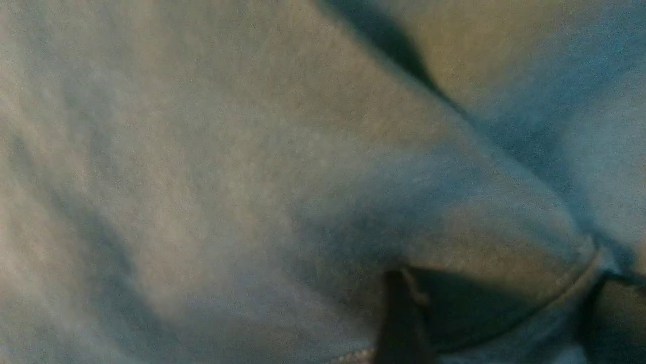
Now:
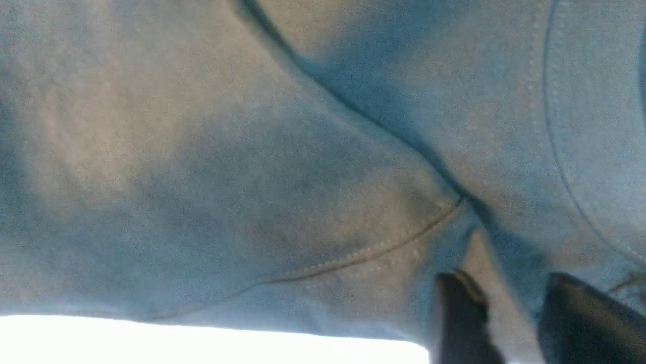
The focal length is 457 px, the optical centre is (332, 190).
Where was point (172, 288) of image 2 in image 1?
out of view
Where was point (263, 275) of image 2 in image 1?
out of view
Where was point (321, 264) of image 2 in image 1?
out of view
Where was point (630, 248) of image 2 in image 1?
out of view
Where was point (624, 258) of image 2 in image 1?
out of view
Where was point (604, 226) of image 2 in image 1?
out of view
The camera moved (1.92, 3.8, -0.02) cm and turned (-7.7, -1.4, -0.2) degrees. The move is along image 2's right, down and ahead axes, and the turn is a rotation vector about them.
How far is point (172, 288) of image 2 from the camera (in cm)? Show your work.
Same point in image 1: out of view, so can't triangulate
Depth by eye ≈ 16.8 cm
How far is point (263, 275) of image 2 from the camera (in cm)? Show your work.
Same point in image 1: out of view, so can't triangulate
Depth by eye ≈ 16.3 cm
